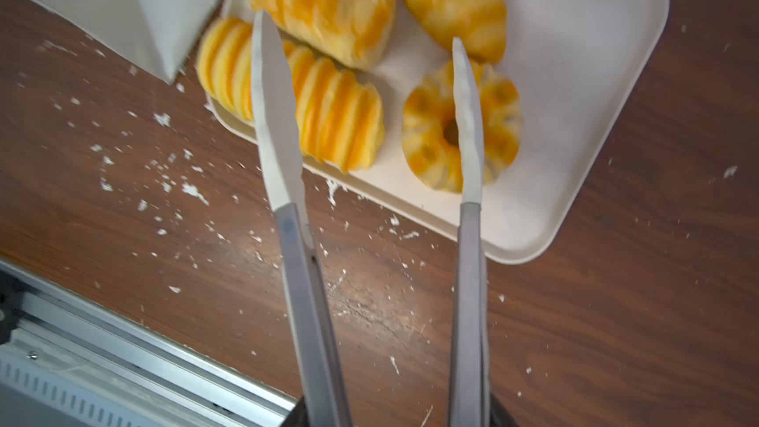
Q: Point to the can.
A: I can't find the can in this picture.
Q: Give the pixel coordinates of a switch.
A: I can't spot any switch.
Q: Find a smooth matt tray and give the pixel.
A: (591, 89)
